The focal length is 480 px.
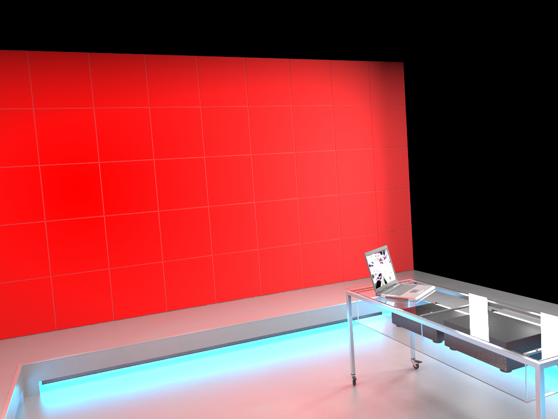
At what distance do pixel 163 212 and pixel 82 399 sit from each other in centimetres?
184

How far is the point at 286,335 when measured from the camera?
4576mm

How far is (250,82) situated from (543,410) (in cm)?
396

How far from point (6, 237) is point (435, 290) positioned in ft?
11.7

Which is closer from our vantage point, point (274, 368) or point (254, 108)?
point (274, 368)

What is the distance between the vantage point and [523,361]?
2054 mm

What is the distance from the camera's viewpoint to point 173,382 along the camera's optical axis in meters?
3.69

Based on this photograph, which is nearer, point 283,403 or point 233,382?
point 283,403

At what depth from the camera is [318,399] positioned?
325 centimetres

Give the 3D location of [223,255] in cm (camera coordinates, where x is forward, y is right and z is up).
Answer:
(498, -58, -47)

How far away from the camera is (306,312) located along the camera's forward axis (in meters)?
4.48

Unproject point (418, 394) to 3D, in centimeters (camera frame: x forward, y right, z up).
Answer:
(323, 93, -123)

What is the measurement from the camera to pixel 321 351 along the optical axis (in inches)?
162

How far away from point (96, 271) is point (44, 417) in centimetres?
149

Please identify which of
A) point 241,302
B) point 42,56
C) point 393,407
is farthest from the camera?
point 241,302

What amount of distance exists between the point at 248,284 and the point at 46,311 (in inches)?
75.9

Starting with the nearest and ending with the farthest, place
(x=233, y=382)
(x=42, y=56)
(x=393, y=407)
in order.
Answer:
1. (x=393, y=407)
2. (x=233, y=382)
3. (x=42, y=56)

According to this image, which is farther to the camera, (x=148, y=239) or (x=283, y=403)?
(x=148, y=239)

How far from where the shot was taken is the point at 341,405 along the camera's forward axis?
315 cm

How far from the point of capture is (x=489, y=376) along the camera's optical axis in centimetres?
234

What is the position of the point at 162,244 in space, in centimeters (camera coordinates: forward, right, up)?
(474, -114, -34)

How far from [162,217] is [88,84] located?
1.39 meters

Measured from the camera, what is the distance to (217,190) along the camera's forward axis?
4930 millimetres
